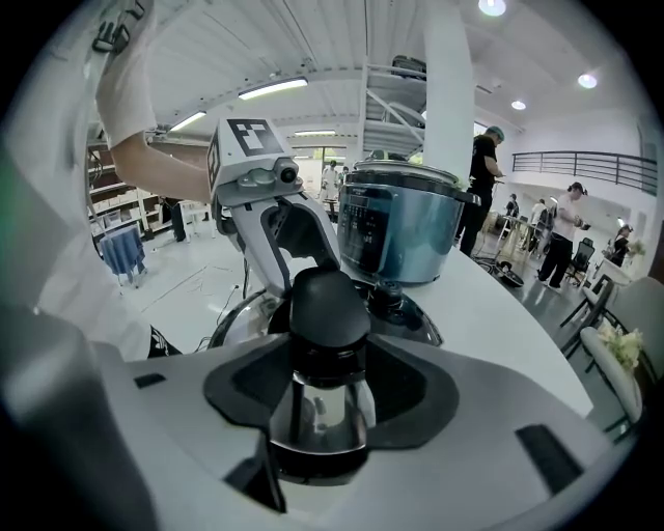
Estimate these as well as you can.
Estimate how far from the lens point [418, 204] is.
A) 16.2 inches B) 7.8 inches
B
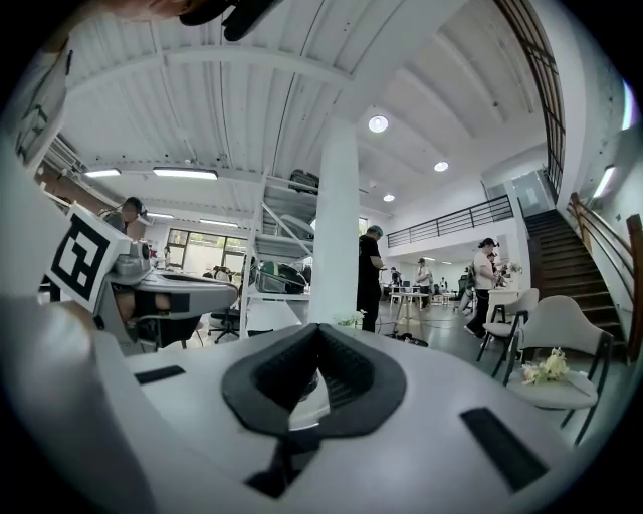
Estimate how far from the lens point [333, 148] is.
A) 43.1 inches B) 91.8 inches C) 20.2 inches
A
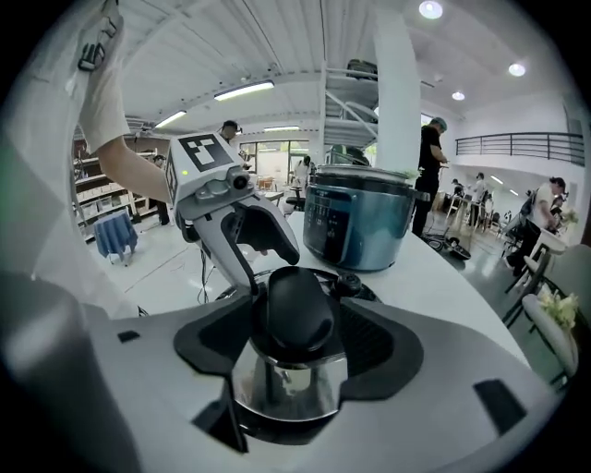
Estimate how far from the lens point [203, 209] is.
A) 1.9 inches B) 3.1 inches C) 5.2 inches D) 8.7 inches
C
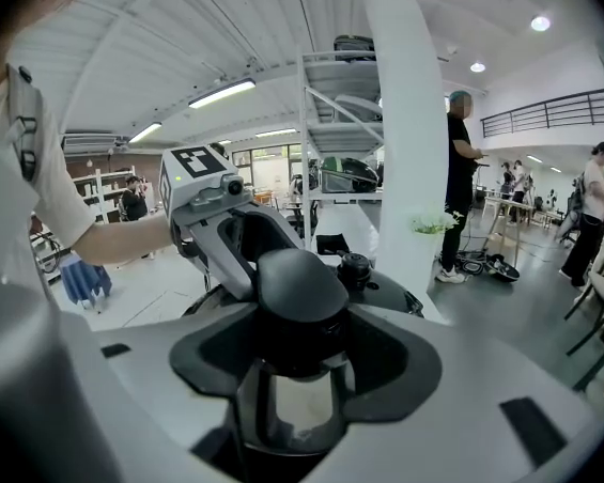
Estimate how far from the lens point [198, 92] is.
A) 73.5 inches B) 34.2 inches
A
